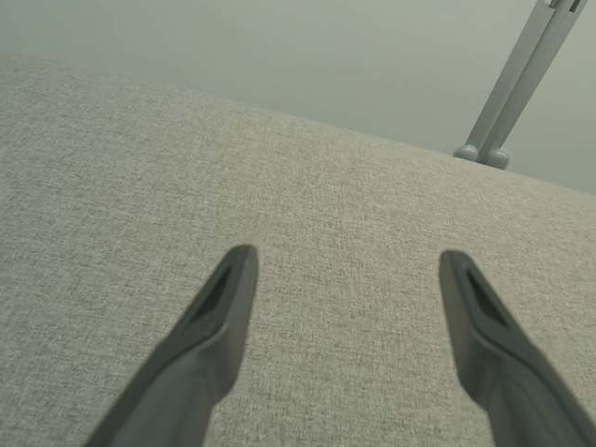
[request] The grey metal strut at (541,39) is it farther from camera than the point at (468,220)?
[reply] yep
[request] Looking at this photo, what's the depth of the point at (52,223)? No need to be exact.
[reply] about 21 centimeters
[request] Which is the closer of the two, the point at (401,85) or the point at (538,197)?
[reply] the point at (538,197)
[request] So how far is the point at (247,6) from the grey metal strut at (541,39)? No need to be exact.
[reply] about 39 centimeters
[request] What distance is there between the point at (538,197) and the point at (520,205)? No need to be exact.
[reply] about 3 centimeters
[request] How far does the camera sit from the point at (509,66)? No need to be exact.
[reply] about 62 centimeters
